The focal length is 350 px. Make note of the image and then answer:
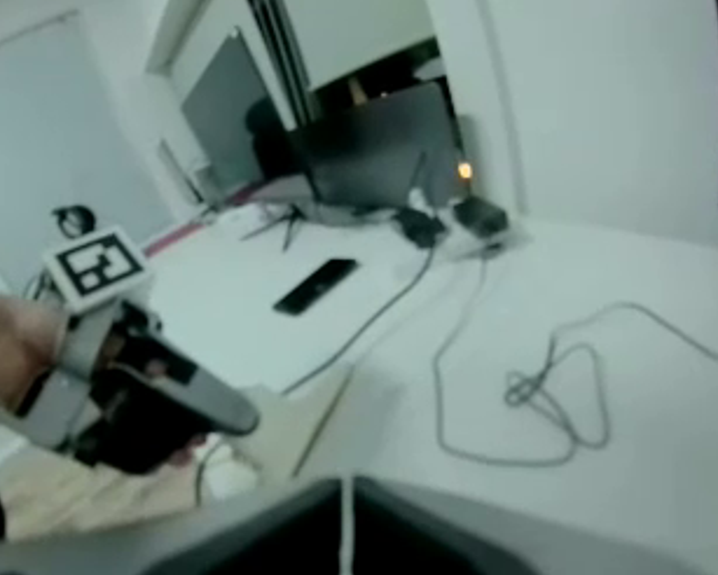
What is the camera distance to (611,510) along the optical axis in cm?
18.2

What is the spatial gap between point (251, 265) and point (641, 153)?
0.811m

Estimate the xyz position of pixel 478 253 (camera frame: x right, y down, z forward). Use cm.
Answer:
(18.2, -5.2, 52.4)

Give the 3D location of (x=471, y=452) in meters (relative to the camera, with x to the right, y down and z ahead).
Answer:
(0.091, 0.132, 0.261)

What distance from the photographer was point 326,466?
0.952 ft

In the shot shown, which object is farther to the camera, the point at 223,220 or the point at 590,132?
the point at 223,220

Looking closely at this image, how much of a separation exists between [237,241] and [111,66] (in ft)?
6.419

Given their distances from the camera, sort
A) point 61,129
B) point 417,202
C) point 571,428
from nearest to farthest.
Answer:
point 571,428 < point 417,202 < point 61,129

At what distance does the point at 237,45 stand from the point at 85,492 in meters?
1.995

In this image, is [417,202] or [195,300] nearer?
[417,202]

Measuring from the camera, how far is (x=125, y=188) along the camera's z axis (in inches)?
82.15

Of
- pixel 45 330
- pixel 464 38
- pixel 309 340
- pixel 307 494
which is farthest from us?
pixel 464 38

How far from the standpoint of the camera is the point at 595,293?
36.5 cm

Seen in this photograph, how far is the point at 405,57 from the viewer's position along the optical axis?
82.4cm

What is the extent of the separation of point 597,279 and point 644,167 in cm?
23.3

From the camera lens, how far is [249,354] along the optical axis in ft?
1.628

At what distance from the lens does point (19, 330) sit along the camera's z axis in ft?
0.573

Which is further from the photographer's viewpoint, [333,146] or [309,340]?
[333,146]

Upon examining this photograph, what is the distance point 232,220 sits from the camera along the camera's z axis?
142.2 cm

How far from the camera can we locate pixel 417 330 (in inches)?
16.35

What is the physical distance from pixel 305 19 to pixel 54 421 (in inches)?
50.45

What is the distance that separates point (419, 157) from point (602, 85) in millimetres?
337

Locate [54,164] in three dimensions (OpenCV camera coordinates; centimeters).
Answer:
(-195.3, -82.1, 179.1)
